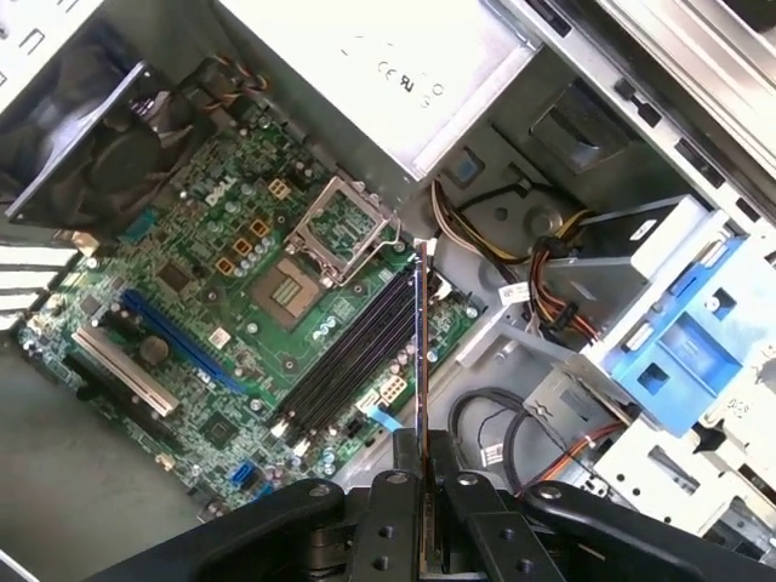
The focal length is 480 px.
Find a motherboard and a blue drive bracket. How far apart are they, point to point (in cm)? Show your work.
Motherboard: at (238, 336), depth ≈ 34.9 cm
Blue drive bracket: at (715, 314), depth ≈ 20.8 cm
Gap across the image ≈ 25.4 cm
Depth gap = 34.9 − 20.8 = 14.1 cm
Straight-line distance = √(gap across the image² + depth gap²) = √(25.4² + 14.1²) = 29.1 cm
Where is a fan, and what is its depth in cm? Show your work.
Position in the image: (95, 138)
Opposite edges: (20, 222), (153, 72)
Size in pixels = √((153 − 20)² + (222 − 72)²) = 200 px
Physical size ≈ 8.8 cm
Distance from the camera = focal length × physical size / size in pixels = 480 × 8.8 / 200 = 21.1 cm
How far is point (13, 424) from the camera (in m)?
0.290
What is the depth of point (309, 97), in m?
0.230
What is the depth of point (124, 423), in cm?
34.9
